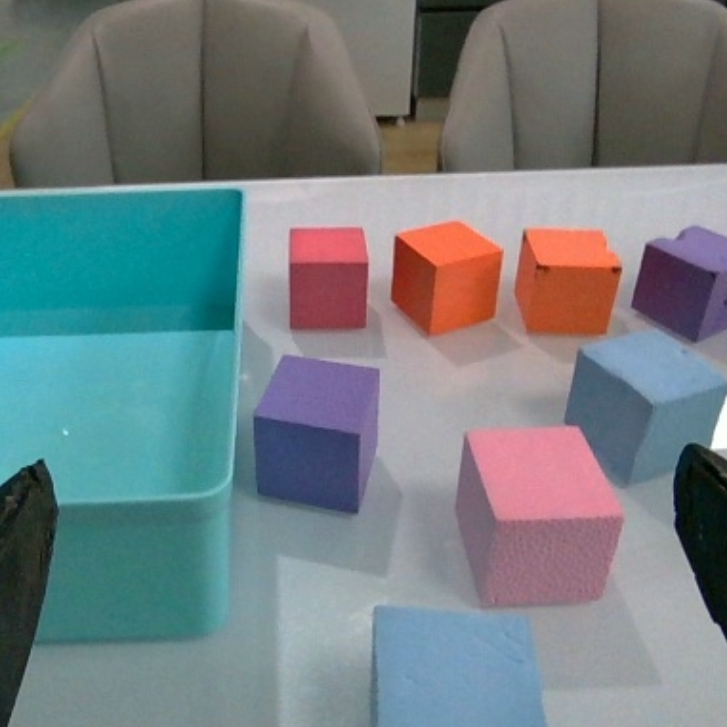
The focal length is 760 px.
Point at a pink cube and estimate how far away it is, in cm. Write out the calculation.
Position in the image: (539, 512)
Endpoints: (535, 427), (544, 604)
Span in pixels = √((544 - 535)² + (604 - 427)²) = 177 px
True span ≈ 8.5 cm
Depth = focal length · true span / span in pixels = 760 · 8.5 / 177 = 36.5 cm
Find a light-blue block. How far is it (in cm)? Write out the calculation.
Position in the image: (455, 674)
Endpoints: (373, 672), (537, 672)
Span in pixels = 537 - 373 = 164 px
True span ≈ 6.0 cm
Depth = focal length · true span / span in pixels = 760 · 6.0 / 164 = 27.8 cm
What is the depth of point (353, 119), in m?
0.939
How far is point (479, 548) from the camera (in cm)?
37.2
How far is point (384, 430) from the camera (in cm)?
48.9
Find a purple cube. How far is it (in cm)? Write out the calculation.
Position in the image: (315, 416)
Endpoints: (304, 503), (326, 361)
Span in pixels = √((326 - 304)² + (503 - 361)²) = 144 px
True span ≈ 8.0 cm
Depth = focal length · true span / span in pixels = 760 · 8.0 / 144 = 42.2 cm
